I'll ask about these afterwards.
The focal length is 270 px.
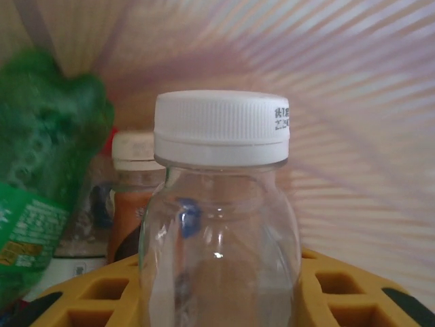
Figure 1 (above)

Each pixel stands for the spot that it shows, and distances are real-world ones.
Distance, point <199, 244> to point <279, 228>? 23 millimeters.
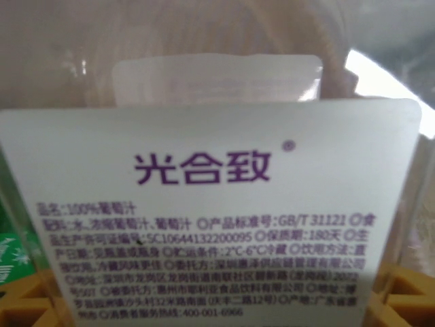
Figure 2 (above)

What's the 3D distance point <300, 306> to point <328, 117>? 37 millimeters.
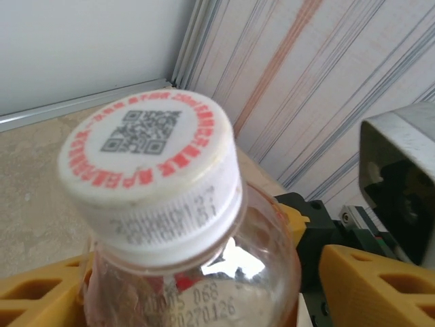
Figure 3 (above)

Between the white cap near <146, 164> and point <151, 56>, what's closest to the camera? The white cap near <146, 164>.
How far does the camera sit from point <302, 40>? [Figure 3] 600 millimeters.
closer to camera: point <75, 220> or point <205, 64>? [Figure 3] Point <75, 220>.
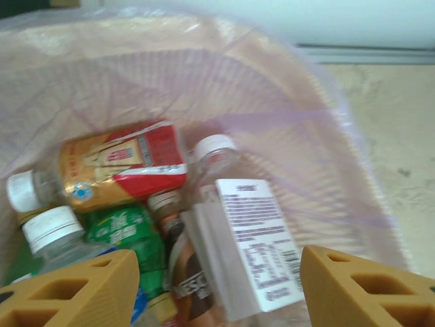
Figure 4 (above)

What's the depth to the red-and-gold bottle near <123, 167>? 203 millimeters.
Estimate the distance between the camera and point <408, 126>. 603 millimeters.
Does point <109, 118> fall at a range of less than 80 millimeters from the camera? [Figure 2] Yes.
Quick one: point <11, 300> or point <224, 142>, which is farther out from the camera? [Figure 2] Point <11, 300>.
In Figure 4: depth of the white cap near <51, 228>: 174 millimeters.
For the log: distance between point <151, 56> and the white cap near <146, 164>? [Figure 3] 827 millimeters.
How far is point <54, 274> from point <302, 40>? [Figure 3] 657 millimeters.
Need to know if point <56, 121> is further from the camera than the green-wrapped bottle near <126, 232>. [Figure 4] No.
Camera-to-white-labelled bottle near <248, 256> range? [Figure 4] 172 millimeters.
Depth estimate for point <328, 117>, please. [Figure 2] 39 millimeters.
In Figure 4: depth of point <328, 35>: 645 millimeters.
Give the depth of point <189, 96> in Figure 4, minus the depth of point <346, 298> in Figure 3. 127 millimeters.
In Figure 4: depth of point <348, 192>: 161 millimeters.
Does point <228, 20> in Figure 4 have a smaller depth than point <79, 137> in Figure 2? No.
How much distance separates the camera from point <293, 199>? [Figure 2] 42 millimeters.
